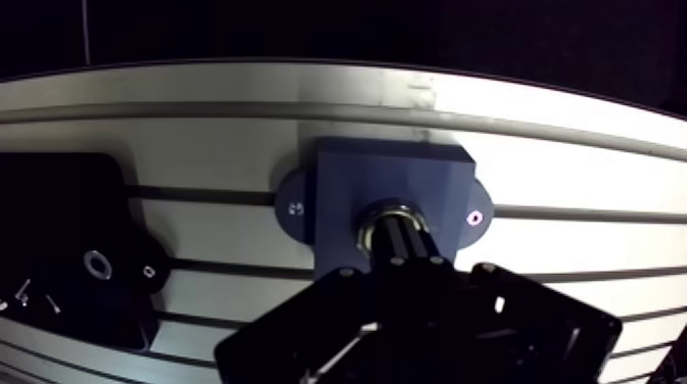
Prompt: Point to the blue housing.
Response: x=342, y=189

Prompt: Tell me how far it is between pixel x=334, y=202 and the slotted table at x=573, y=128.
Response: 0.144 m

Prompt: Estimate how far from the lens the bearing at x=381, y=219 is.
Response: 0.175 m

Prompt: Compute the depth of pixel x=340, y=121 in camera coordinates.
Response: 0.194 m

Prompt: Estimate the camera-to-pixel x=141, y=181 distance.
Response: 0.211 m

